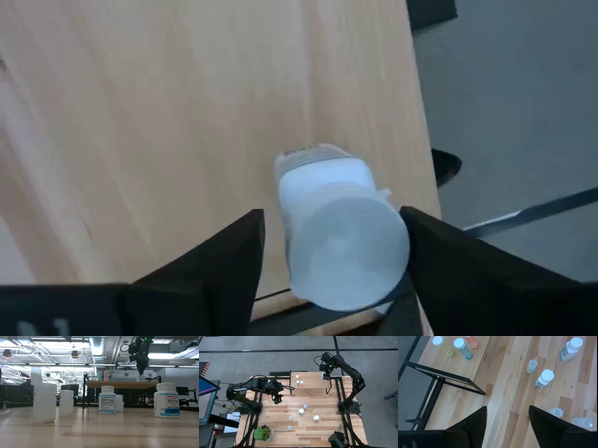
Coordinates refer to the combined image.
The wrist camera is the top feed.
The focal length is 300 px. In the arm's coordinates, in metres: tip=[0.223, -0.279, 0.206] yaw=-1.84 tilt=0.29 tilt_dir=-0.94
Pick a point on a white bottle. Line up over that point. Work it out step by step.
White bottle: pixel (338, 240)
Where the gripper would land: (333, 221)
Offset right in the image ≈ -0.004 m
Offset up in the image ≈ 0.001 m
Image right, in the arm's axes = (cos(yaw), sin(yaw)) = (cos(-1.84), sin(-1.84)) = (-0.266, -0.964)
Image up, in the arm's axes = (-sin(yaw), cos(yaw)) = (0.964, -0.266)
Move = offset right · image right + offset up · image up = -0.004 · (-0.266, -0.964) + 0.001 · (0.964, -0.266) = (0.002, 0.004) m
Target = tip + move = (0.223, -0.279) + (0.002, 0.004) = (0.225, -0.275) m
Distance to move = √(0.002² + 0.004²) = 0.004 m
Lined up before moving (within 0.02 m)? 0.004 < 0.02, so yes
